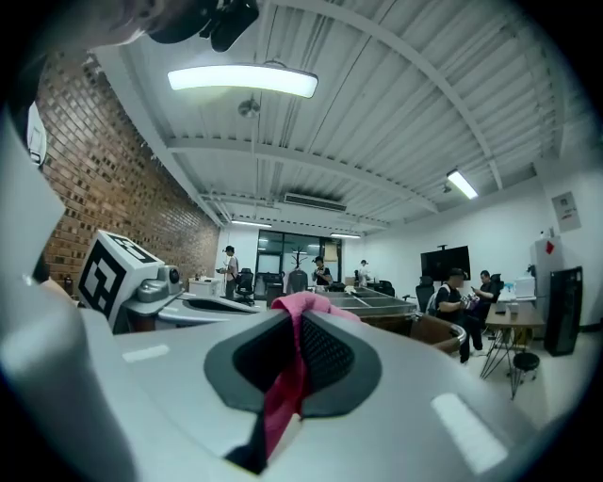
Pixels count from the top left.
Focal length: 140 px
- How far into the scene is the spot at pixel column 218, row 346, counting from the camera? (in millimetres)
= 53
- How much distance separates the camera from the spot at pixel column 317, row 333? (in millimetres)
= 77
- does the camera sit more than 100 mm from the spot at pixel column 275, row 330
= No
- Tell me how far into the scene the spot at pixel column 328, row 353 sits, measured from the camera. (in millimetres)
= 70
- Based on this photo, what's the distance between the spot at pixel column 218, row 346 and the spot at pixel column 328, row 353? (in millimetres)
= 62
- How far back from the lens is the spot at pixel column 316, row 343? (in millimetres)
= 78
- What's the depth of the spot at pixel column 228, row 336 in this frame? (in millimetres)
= 61
